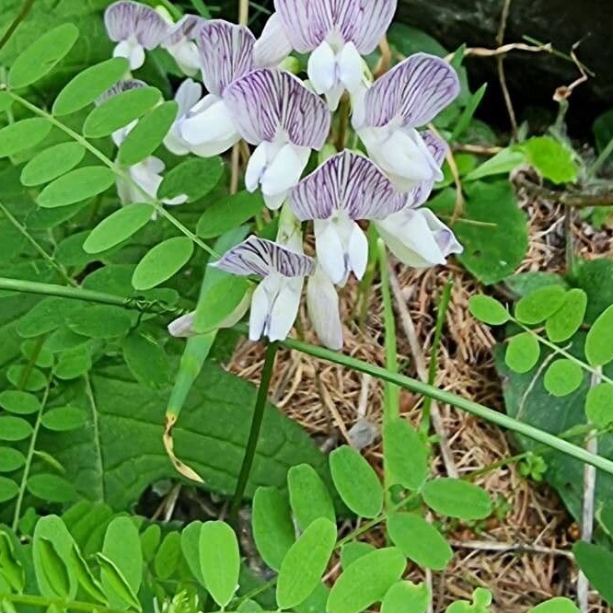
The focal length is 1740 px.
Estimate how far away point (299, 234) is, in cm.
20.1
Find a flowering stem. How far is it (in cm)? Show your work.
Location: (253, 432)
Opposite edges: (234, 523), (272, 343)
Span in pixels = √((272 − 234)² + (523 − 343)²) = 184 px
Physical span ≈ 2.4 cm
Depth = focal length × physical span / span in pixels = 1740 × 2.4 / 184 = 22.7 cm
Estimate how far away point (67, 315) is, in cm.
21.4
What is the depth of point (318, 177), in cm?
19.2
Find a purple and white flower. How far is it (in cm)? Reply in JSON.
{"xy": [329, 19], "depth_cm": 19.6}
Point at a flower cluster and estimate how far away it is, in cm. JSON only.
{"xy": [302, 127], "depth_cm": 19.6}
